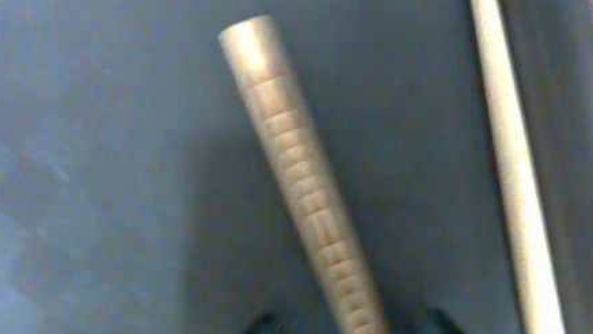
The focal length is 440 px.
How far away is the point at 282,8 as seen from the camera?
103 mm

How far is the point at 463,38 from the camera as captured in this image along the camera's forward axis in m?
0.099

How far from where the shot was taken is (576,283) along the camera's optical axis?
9.2cm

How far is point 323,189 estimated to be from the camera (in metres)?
0.097

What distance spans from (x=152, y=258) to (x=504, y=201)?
8.1 cm

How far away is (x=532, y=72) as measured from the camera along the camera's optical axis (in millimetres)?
95

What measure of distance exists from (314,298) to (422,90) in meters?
0.053

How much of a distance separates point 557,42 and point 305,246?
74mm

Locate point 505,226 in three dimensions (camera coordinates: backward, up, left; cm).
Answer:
(-9.5, -1.3, -4.7)

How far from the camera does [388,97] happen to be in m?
0.100

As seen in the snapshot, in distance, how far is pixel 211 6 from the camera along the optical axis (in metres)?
0.105

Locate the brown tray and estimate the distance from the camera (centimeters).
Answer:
[69,137], 10.6 centimeters

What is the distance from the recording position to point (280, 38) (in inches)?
4.03

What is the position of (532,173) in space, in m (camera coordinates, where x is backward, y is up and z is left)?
(-0.092, -0.001, -0.052)
